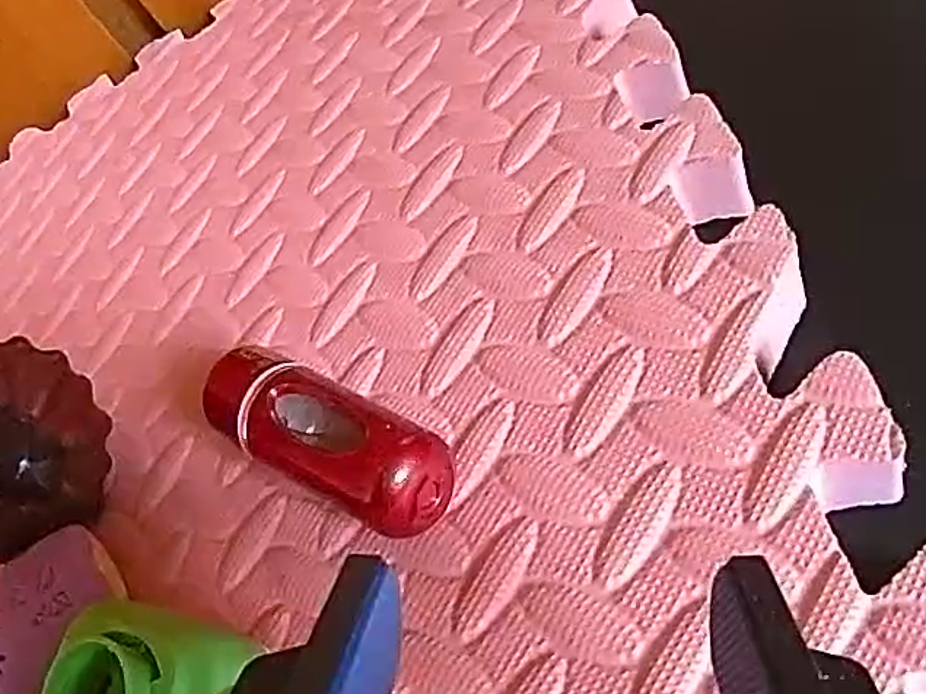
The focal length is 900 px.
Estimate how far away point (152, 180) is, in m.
0.322
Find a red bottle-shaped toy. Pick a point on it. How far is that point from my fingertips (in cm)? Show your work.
Where the fingertips would meet: at (562, 583), depth ~ 12.9 cm
Red bottle-shaped toy: at (277, 410), depth ~ 19.7 cm
Forward = object depth - fingertip depth = 19.7 - 12.9 = 6.8 cm
Right of the fingertips ~ -6.4 cm
Down from the fingertips ~ -2.0 cm
Total distance = sqrt(forward**2 + right**2 + down**2) = sqrt(6.8**2 + (-6.4)**2 + (-2.0)**2) = 9.5 cm
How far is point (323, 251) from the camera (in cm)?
25.9
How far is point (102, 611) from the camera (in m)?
0.168
